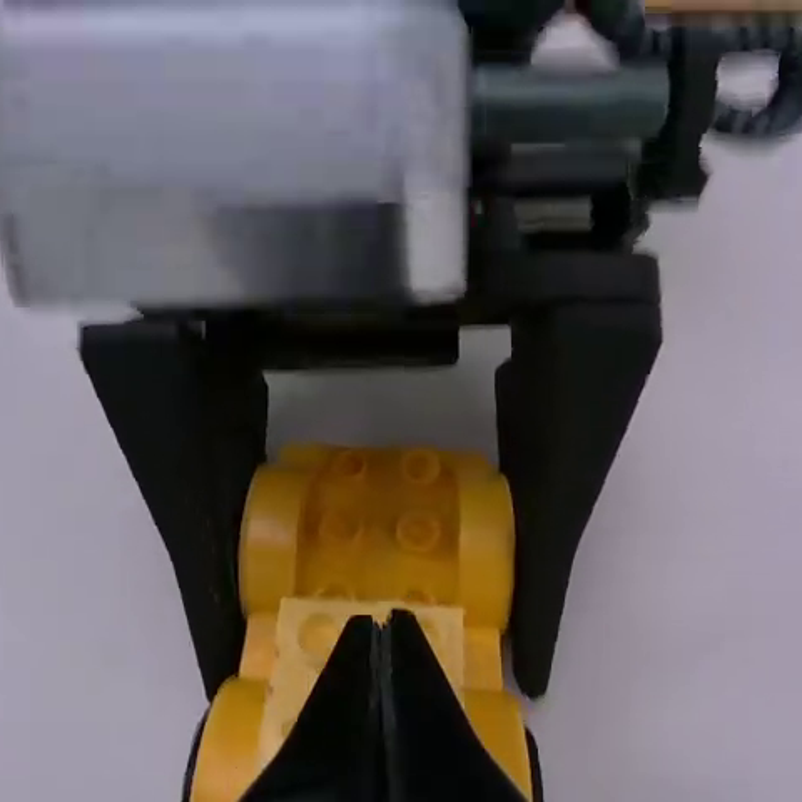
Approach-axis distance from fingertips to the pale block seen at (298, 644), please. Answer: 12 millimeters
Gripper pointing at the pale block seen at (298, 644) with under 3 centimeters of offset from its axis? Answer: yes
